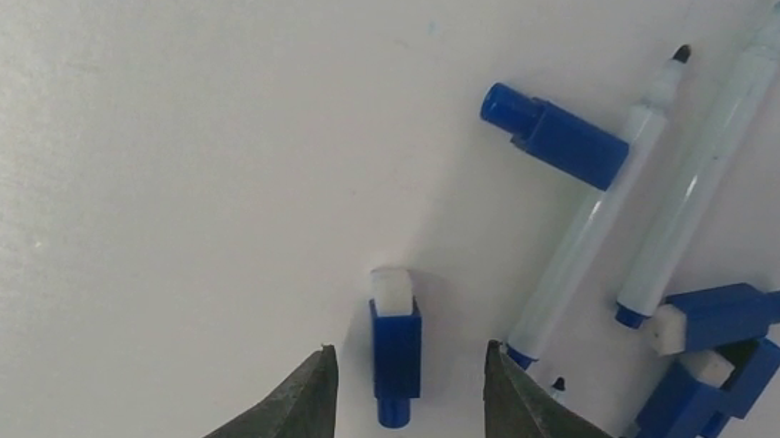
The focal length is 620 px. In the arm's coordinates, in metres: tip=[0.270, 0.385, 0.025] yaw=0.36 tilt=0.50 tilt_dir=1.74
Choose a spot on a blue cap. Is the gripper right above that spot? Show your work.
Blue cap: at (395, 361)
Spot straight below the gripper: (408, 356)
Gap right in the picture ≈ -0.004 m
Gap up in the picture ≈ -0.002 m
Picture right, in the arm's axes = (cos(yaw), sin(yaw)) = (cos(0.36), sin(0.36)) = (0.936, 0.352)
Picture up, in the arm's axes = (-sin(yaw), cos(yaw)) = (-0.352, 0.936)
Move = gap right × picture right + gap up × picture up = -0.004 × (0.936, 0.352) + (-0.002) × (-0.352, 0.936) = (-0.003, -0.003) m
Target = tip + move = (0.270, 0.385) + (-0.003, -0.003) = (0.267, 0.382) m
Length of the move = √((-0.003)² + (-0.003)²) = 0.004 m
Lined up (within 0.02 m)? 0.004 < 0.02, so yes
